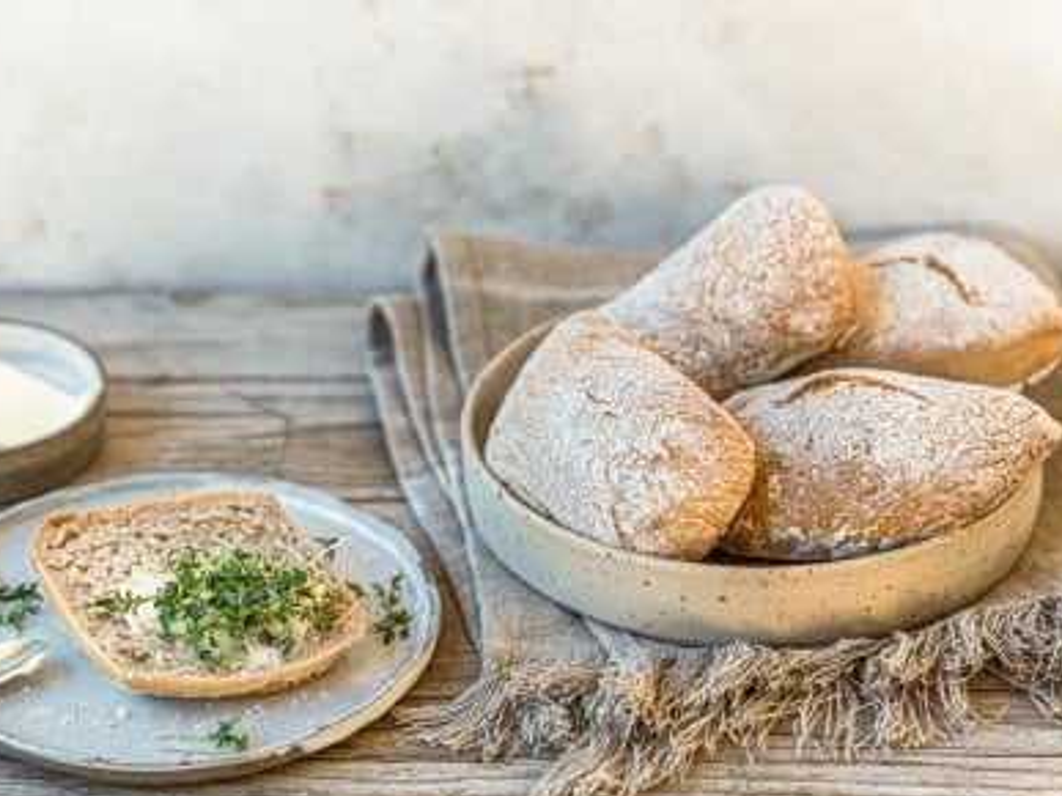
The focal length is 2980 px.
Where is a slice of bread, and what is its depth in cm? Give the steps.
Position in the image: (152, 564)
Edge pixels: (34, 561), (363, 627)
Size in the image = √((363 − 34)² + (627 − 561)²) = 336 px
True size ≈ 12.3 cm
Distance = focal length × true size / size in the image = 2980 × 12.3 / 336 = 109.1 cm
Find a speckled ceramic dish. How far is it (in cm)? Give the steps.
Position in the image: (725, 580)
Edge pixels: (473, 514), (978, 597)
Size in the image = √((978 − 473)² + (597 − 514)²) = 512 px
True size ≈ 18.3 cm
Distance = focal length × true size / size in the image = 2980 × 18.3 / 512 = 106.5 cm
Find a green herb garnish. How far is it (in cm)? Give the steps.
Position in the image: (234, 602)
Edge pixels: (94, 605), (347, 599)
Size in the image = √((347 − 94)² + (605 − 599)²) = 253 px
True size ≈ 9.0 cm
Distance = focal length × true size / size in the image = 2980 × 9.0 / 253 = 106.0 cm
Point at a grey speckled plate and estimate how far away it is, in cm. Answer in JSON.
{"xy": [166, 728], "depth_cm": 103.6}
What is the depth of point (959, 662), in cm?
105.5
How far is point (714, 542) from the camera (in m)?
1.068
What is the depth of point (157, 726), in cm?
103.7
